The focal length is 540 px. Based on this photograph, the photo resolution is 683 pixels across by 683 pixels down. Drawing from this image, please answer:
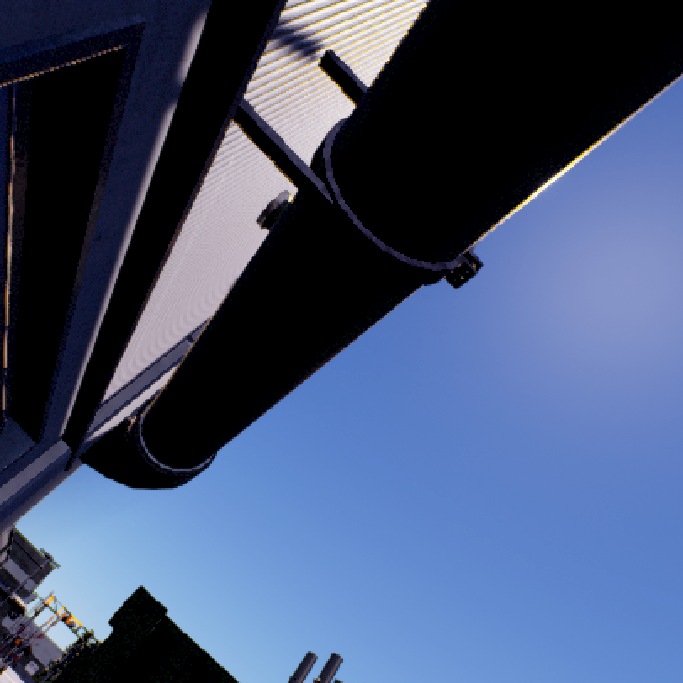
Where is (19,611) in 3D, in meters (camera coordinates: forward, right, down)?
(49.38, -33.67, 28.25)

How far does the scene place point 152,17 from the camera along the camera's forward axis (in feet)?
6.67

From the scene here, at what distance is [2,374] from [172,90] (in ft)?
10.2

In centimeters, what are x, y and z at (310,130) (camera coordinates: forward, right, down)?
(489, -32, -180)

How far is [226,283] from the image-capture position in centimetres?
732

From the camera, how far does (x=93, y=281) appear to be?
3452mm

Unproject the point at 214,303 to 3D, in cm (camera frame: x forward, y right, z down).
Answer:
(783, -192, -52)

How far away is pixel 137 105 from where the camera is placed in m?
2.36

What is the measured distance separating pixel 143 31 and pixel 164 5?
11 centimetres

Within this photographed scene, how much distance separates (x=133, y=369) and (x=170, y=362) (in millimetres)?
1170

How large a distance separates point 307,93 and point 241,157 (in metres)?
0.66

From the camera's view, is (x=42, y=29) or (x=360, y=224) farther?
(x=360, y=224)

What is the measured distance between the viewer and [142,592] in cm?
231

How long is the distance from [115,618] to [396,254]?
234 centimetres

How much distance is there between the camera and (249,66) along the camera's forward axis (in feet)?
7.74

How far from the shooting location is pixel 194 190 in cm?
292

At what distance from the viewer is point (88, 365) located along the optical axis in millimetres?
4853

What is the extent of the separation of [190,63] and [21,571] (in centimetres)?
6521

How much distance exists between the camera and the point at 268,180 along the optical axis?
5.04 m
